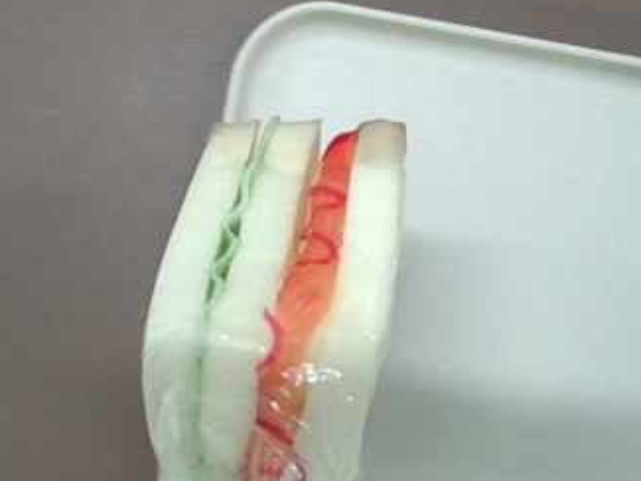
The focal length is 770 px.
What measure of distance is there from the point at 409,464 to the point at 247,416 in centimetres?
19.0

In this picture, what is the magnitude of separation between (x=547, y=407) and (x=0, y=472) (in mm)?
221

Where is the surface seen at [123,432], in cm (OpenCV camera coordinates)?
(-7.9, 7.7, 30.2)

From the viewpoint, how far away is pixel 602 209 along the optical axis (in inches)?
11.74

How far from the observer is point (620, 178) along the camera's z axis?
298 millimetres

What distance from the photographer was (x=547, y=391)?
29.8cm

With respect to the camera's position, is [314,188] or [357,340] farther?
[314,188]

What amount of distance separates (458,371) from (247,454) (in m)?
0.19

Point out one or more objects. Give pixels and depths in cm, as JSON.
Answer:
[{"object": "sandwich", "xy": [277, 343], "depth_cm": 12.3}]

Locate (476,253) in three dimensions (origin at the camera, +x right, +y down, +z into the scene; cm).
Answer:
(6.0, 0.5, 29.7)

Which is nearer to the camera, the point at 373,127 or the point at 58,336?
the point at 373,127

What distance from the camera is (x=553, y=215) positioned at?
11.74 inches

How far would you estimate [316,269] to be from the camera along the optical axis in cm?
13.3

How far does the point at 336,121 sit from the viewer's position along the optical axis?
0.973ft

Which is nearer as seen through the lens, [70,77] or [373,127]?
[373,127]

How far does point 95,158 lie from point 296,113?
0.268 feet

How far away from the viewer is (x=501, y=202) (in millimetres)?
297

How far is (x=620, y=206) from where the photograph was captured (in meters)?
0.30
